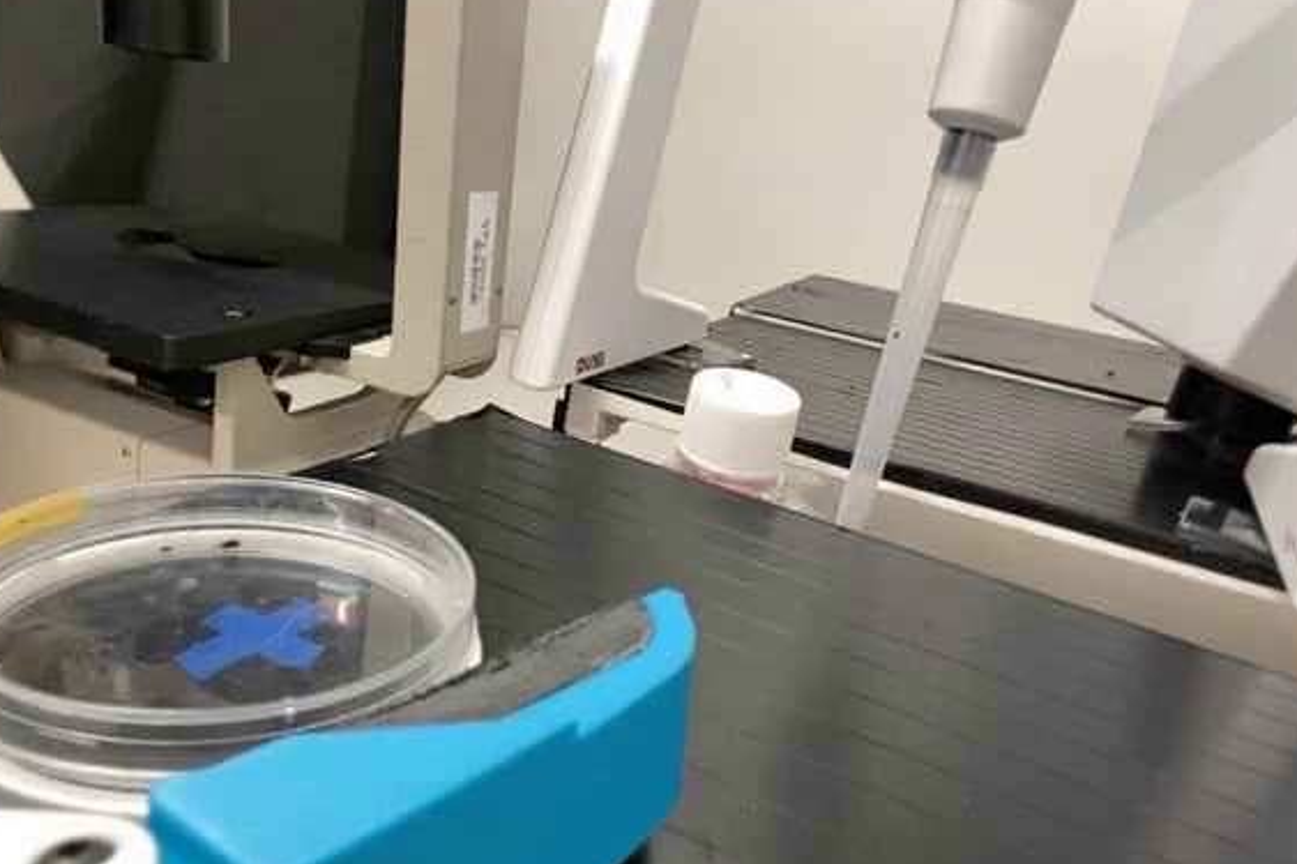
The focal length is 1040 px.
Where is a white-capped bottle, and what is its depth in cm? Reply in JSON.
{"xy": [740, 422], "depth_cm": 34.5}
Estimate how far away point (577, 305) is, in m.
0.40
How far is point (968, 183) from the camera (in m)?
0.33
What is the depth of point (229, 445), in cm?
40.2
